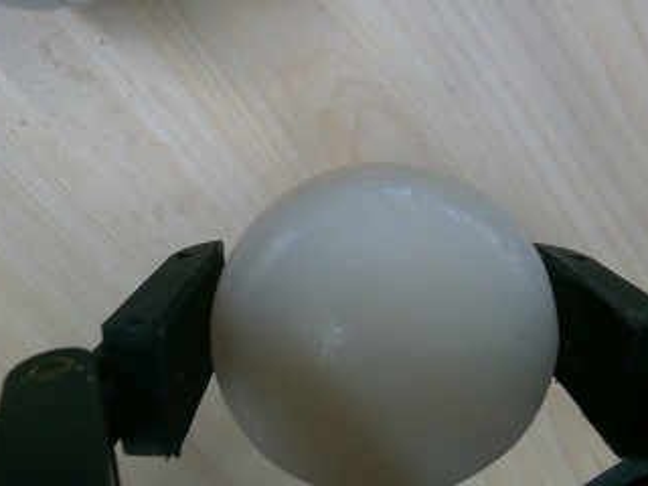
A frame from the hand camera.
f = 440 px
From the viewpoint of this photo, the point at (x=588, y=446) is 21.6 cm away.
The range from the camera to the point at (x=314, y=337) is 7.7 cm.
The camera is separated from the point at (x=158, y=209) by 17.6 cm.
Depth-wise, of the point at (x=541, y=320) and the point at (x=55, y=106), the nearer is the point at (x=541, y=320).
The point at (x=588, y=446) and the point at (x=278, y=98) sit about 22.4 cm from each other.
